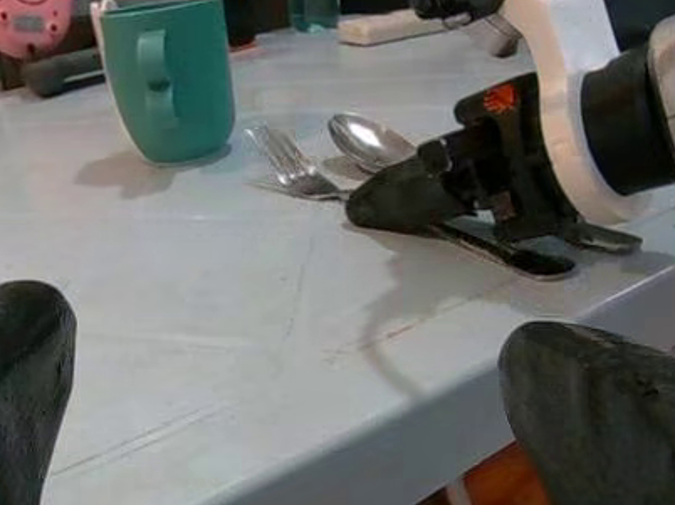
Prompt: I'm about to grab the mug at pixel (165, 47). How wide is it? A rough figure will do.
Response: 3 in

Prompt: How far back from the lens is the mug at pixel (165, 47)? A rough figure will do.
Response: 15 in

